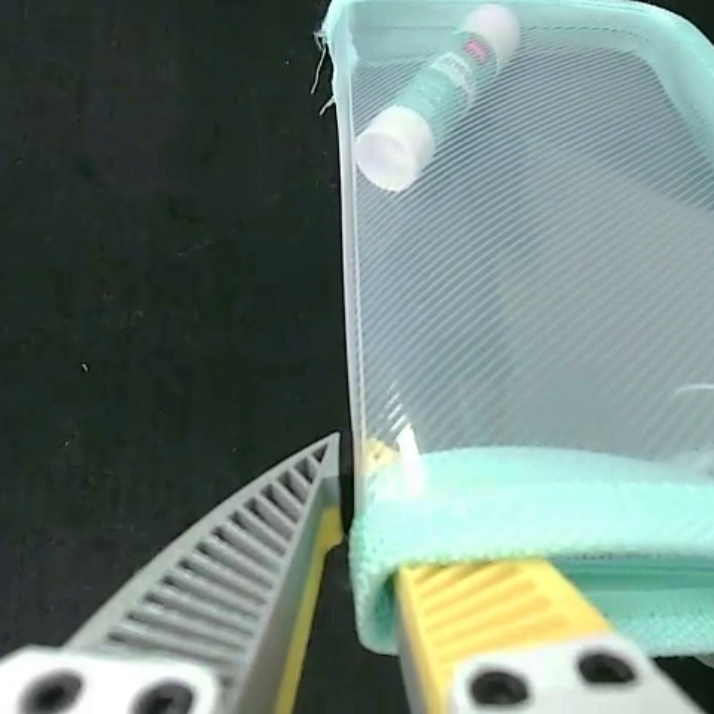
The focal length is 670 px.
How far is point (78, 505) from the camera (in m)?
0.237
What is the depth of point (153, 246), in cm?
23.8
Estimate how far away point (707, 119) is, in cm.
20.7
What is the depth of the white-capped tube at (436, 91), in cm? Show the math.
True span ≈ 1.8 cm
Edges: (417, 74), (463, 116)
Span in the image = √((463 − 417)² + (116 − 74)²) = 62 px
Depth = focal length × true span / span in the image = 670 × 1.8 / 62 = 19.5 cm
